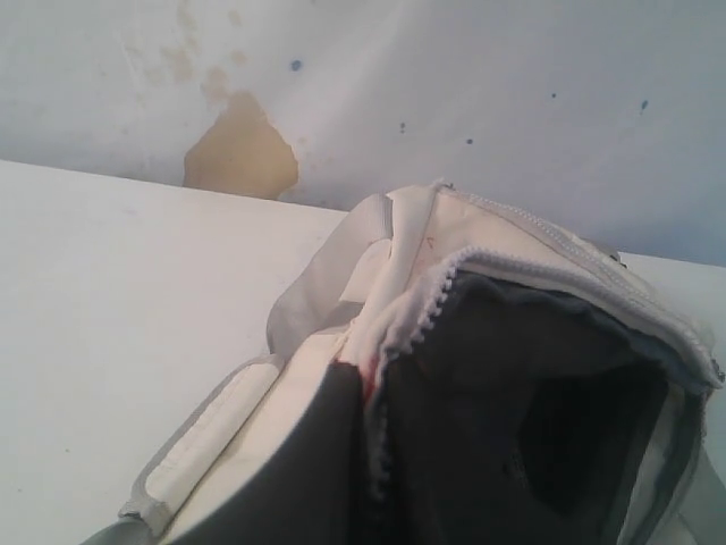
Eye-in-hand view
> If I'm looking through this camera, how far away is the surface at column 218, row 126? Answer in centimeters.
56.4
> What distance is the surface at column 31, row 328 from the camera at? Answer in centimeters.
43.9
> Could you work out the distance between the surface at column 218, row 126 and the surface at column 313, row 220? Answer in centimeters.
14.0
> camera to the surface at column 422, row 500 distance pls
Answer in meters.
0.069
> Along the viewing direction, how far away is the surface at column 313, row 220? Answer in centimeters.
61.8
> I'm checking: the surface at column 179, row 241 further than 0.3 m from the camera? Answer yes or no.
Yes
